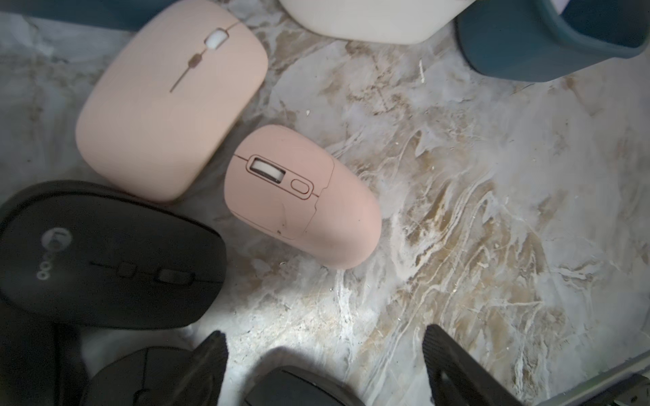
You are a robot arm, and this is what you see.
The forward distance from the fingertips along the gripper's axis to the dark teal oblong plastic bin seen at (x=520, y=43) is 13.1 centimeters.
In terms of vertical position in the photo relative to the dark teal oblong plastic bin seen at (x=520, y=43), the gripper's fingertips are further down.
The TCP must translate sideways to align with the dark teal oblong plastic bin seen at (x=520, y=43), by 14.0 centimeters to the right.
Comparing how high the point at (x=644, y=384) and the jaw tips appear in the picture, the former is lower.
